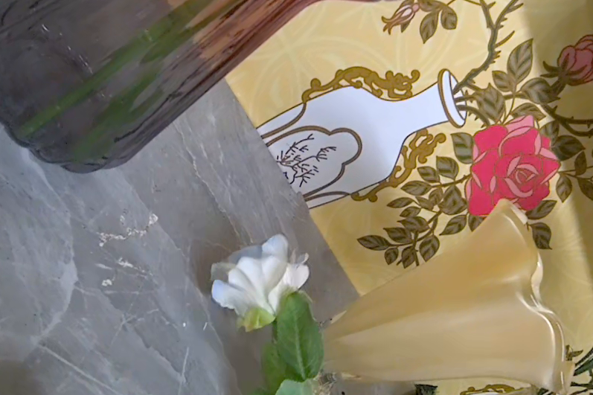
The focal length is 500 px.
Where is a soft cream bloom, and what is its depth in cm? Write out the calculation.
Position in the image: (258, 274)
Edges: (228, 308), (289, 244)
Apparent size = √((289 − 228)² + (308 − 244)²) = 88 px
Actual size ≈ 6.6 cm
Distance = focal length × actual size ÷ apparent size = 500 × 6.6 ÷ 88 = 37.5 cm
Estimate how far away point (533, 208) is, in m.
0.614
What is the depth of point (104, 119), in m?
0.267
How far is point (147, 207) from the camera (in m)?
0.360
